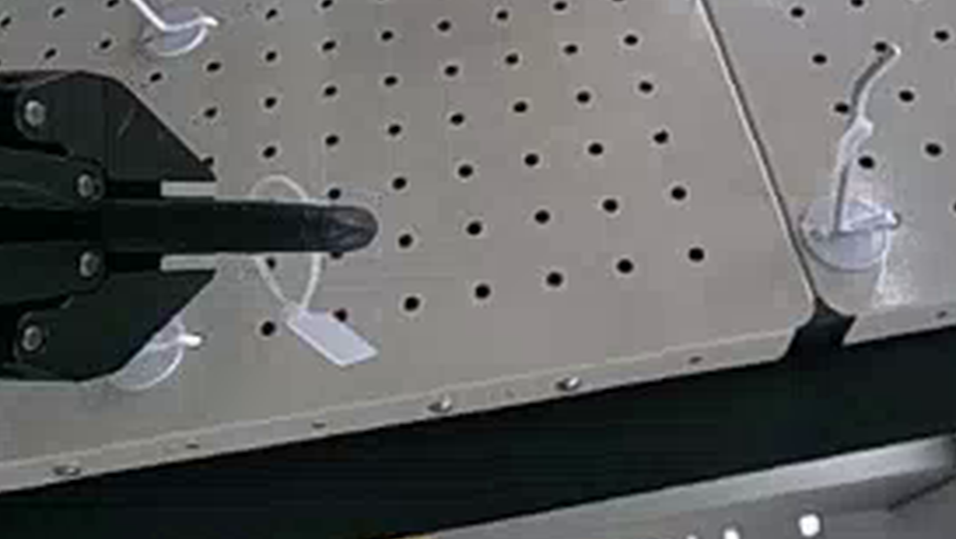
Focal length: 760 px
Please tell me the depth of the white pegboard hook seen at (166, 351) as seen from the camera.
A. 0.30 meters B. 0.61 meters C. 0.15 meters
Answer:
A
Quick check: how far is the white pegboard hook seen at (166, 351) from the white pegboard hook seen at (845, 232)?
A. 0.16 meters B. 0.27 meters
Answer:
B
